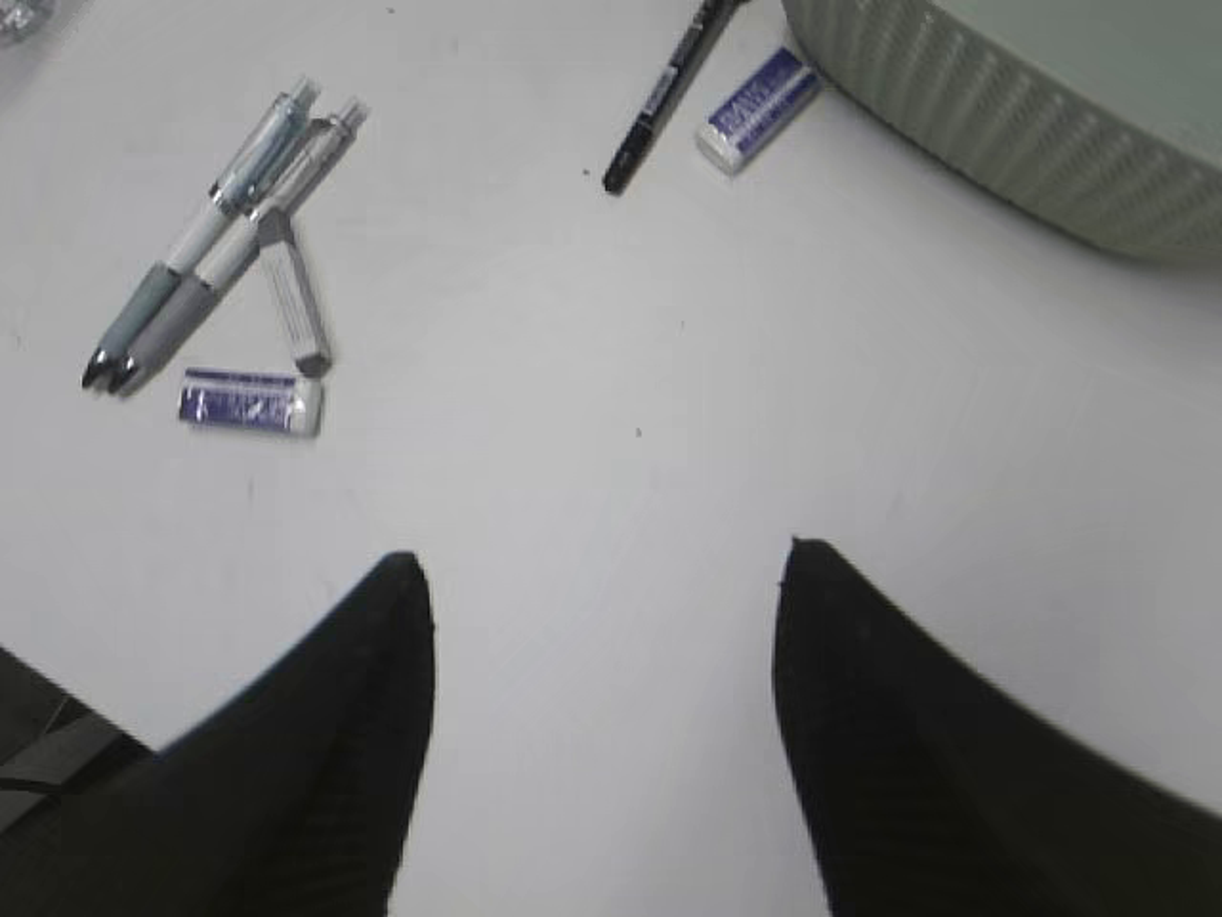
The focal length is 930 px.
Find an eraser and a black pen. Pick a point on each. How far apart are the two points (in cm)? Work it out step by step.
Eraser: at (778, 90), depth ~ 35.5 cm
Black pen: at (652, 125), depth ~ 36.0 cm
Difference across the image ~ 4.9 cm
Depth difference = 36.0 - 35.5 = 0.5 cm
Distance = sqrt(difference across the image**2 + depth difference**2) = sqrt(4.9**2 + 0.5**2) = 4.9 cm
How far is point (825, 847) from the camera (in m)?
0.10
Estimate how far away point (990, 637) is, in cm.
32.6
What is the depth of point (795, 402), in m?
0.34
